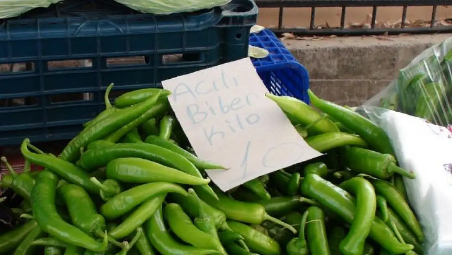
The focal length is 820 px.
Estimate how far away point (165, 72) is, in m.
1.307
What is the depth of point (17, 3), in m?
1.183
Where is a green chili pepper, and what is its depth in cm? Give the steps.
Location: (139, 152)
Edge pixels: (85, 152), (200, 173)
Size in the image = √((200 - 85)² + (173 - 152)²) = 117 px
Actual size ≈ 14.6 cm
Distance = focal length · actual size / size in the image = 820 · 14.6 / 117 = 102.3 cm
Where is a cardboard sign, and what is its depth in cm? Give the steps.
Location: (235, 123)
Edge pixels: (178, 77), (285, 167)
Size in the image = √((285 - 178)² + (167 - 77)²) = 140 px
Actual size ≈ 18.8 cm
Distance = focal length · actual size / size in the image = 820 · 18.8 / 140 = 110.1 cm
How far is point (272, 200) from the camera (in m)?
1.029
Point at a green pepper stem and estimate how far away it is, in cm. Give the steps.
Location: (279, 222)
Edge pixels: (264, 215), (296, 231)
Size in the image = √((296 - 264)² + (231 - 215)²) = 36 px
Actual size ≈ 4.3 cm
Distance = focal length · actual size / size in the image = 820 · 4.3 / 36 = 97.9 cm
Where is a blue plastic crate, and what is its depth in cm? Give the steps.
Location: (280, 67)
Edge pixels: (255, 33), (308, 103)
Size in the image = √((308 - 255)² + (103 - 33)²) = 88 px
Actual size ≈ 15.6 cm
Distance = focal length · actual size / size in the image = 820 · 15.6 / 88 = 145.4 cm
